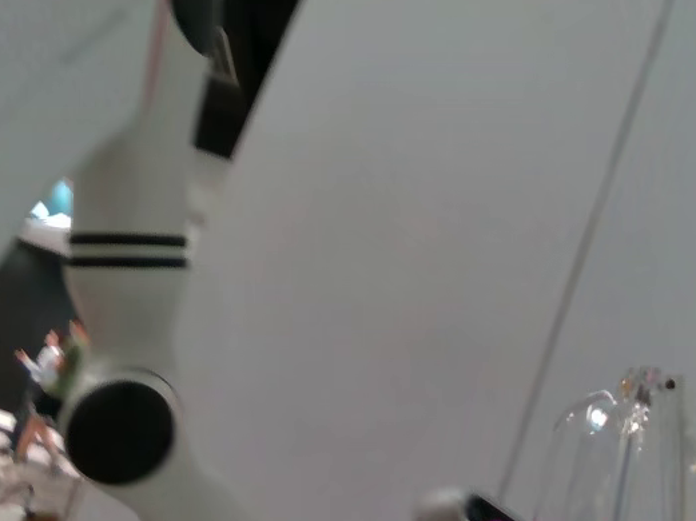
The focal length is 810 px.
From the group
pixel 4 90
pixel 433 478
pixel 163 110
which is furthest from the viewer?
pixel 433 478

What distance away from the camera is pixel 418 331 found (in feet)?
2.665

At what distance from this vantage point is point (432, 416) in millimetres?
795

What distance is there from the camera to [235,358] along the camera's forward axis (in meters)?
0.822

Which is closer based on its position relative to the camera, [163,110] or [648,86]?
[163,110]

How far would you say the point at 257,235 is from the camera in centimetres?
84.6

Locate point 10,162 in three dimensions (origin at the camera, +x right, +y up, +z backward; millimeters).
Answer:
(-121, 35, -295)

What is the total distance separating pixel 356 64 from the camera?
0.879 metres

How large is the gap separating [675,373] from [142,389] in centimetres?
56.3

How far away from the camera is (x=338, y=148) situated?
860mm

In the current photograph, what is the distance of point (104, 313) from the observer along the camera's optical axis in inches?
16.55

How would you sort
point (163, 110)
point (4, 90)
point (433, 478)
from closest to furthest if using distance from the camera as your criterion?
point (4, 90) < point (163, 110) < point (433, 478)

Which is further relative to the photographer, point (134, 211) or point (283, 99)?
point (283, 99)

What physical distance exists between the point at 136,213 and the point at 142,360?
77 millimetres

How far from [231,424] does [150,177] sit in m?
0.443

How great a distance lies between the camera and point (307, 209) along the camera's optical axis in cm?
84.8

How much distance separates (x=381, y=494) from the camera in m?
0.786

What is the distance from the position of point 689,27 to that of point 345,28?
0.365m

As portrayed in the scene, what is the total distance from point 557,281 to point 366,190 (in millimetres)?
216

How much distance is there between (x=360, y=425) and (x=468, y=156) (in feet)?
0.982

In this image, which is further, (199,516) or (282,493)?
(282,493)

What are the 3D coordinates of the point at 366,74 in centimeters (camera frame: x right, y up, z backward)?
(2.0, 20.0, -87.6)

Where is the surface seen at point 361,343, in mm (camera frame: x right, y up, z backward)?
(14, -85, -815)
